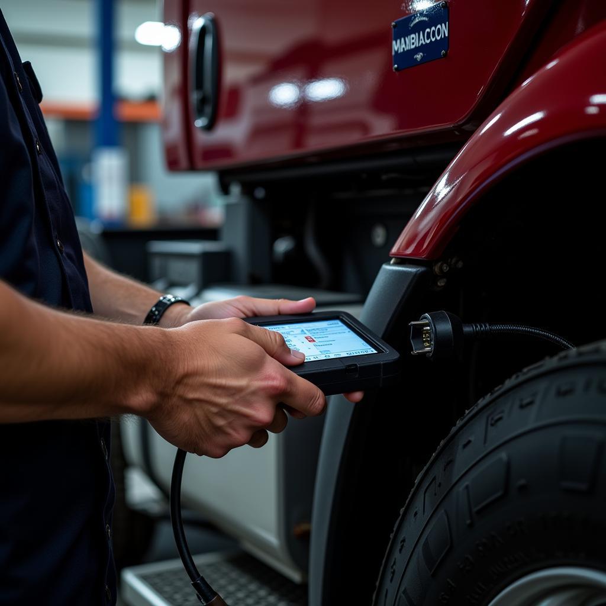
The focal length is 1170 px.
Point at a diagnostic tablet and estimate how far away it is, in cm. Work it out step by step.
Pixel: (335, 350)
Endpoints: (246, 319), (397, 377)
Size in pixels = √((397 - 246)² + (377 - 319)²) = 162 px
True size ≈ 18.0 cm
Depth = focal length × true size / size in pixels = 1170 × 18.0 / 162 = 130.0 cm
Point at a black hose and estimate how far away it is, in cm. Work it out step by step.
Pixel: (515, 330)
Endpoints: (463, 326), (573, 345)
Size in pixels = √((573 - 463)² + (345 - 326)²) = 112 px
True size ≈ 11.8 cm
Depth = focal length × true size / size in pixels = 1170 × 11.8 / 112 = 123.3 cm
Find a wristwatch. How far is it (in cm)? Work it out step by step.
Pixel: (162, 308)
Endpoints: (143, 322), (181, 297)
Size in pixels = √((181 - 143)² + (322 - 297)²) = 45 px
True size ≈ 6.0 cm
Depth = focal length × true size / size in pixels = 1170 × 6.0 / 45 = 156.0 cm
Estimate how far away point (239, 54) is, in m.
1.822
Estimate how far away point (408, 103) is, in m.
1.408
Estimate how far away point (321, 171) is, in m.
1.677
